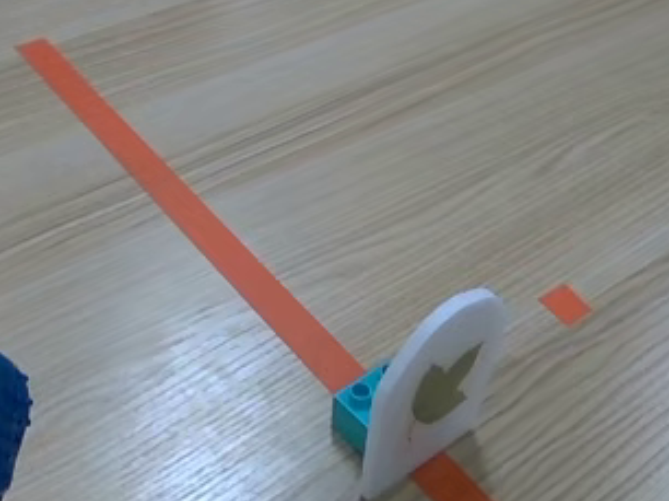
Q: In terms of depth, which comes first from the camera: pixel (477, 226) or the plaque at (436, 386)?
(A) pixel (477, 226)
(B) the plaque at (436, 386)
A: (B)
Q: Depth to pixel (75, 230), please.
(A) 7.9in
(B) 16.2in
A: (B)
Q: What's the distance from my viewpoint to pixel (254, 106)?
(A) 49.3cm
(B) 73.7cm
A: (A)
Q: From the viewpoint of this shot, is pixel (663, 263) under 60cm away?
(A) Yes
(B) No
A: (A)
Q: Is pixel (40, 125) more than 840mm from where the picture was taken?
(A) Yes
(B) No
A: (B)
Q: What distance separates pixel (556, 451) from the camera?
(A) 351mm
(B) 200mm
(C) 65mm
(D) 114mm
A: (A)
